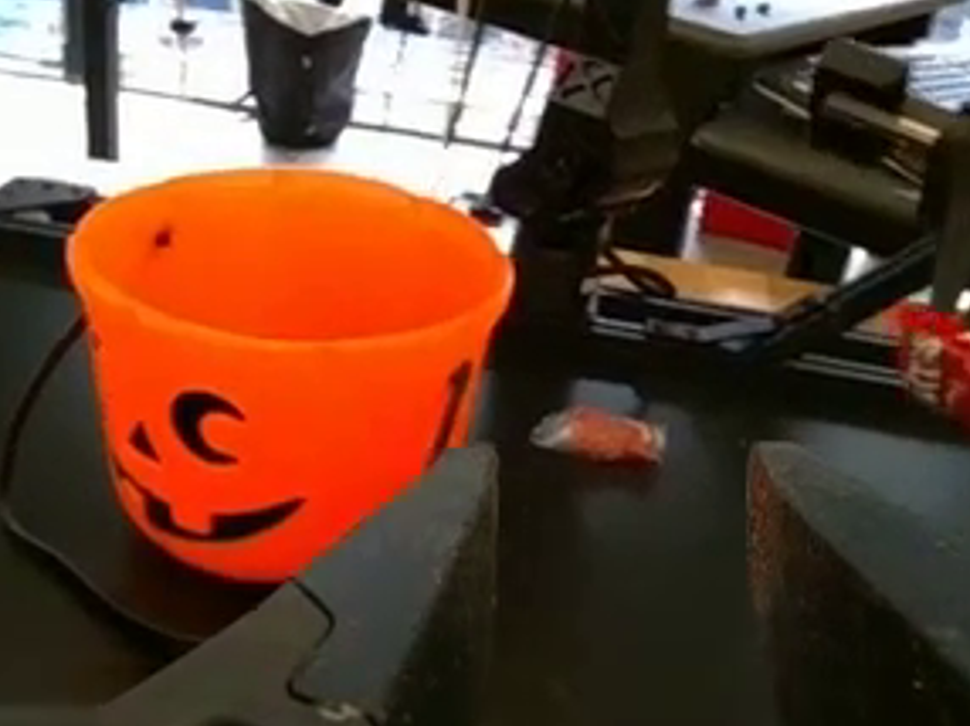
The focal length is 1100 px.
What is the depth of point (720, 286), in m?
0.796
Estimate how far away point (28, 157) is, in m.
2.987
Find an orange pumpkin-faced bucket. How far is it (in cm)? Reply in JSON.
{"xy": [296, 293], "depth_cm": 53.9}
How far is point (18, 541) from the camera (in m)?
0.469
